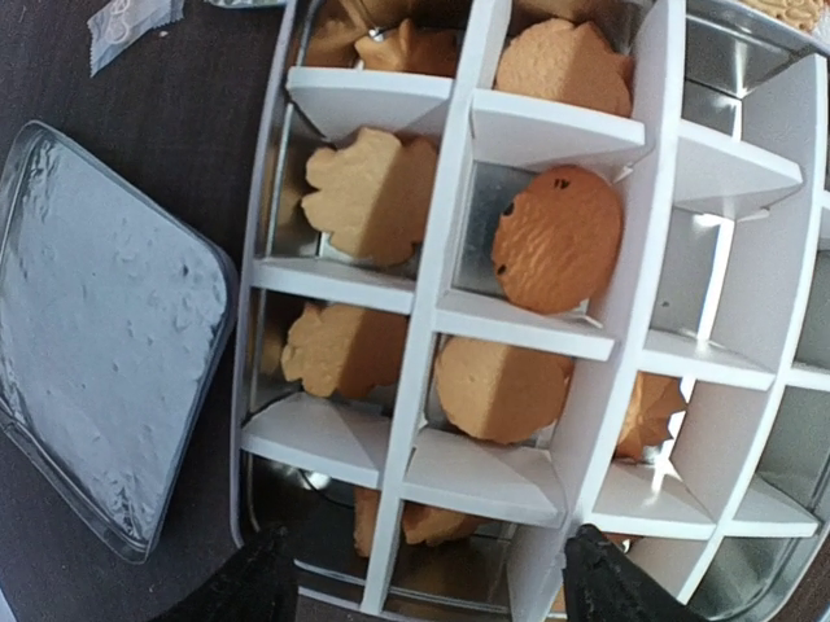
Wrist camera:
How would you describe where the golden cookie at column 370, row 201 is, relative to the fingers, on all three gripper axes?
A) left: 1.8 cm, down: 6.9 cm, forward: 6.1 cm B) left: 1.8 cm, up: 6.9 cm, forward: 6.1 cm
B
